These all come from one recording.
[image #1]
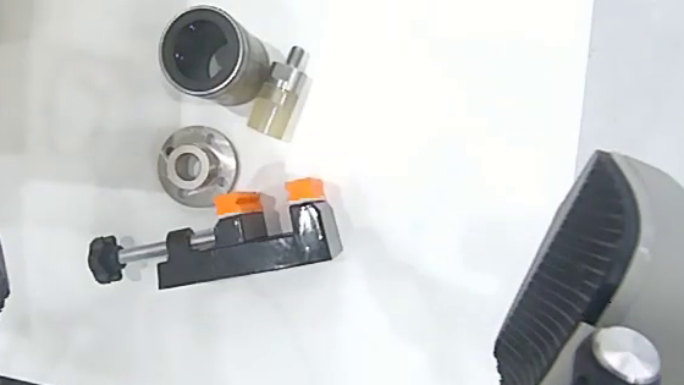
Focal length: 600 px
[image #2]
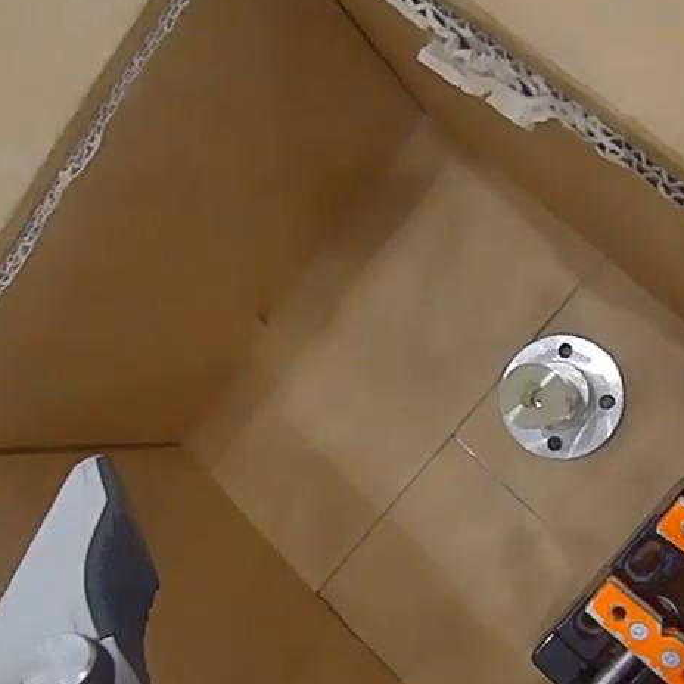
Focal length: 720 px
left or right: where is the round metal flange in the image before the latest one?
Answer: Left
